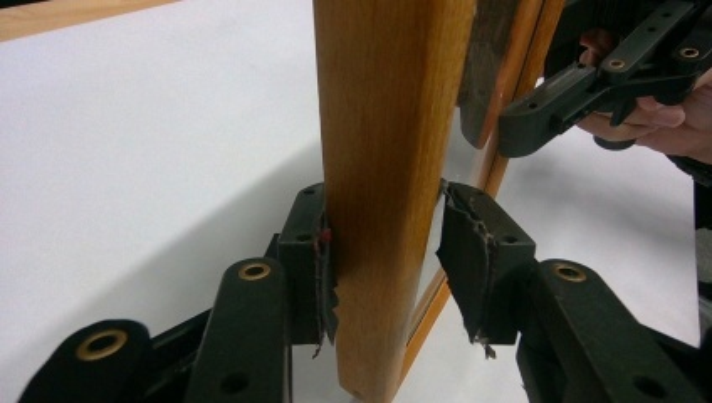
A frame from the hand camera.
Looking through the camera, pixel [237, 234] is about 8.0 inches away.
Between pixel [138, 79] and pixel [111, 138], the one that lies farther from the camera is pixel [138, 79].
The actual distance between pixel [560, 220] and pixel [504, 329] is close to 8.7 inches.
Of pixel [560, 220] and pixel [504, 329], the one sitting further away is pixel [560, 220].
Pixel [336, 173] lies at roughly 2.9 inches from the camera.
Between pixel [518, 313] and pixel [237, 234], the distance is 6.4 inches.
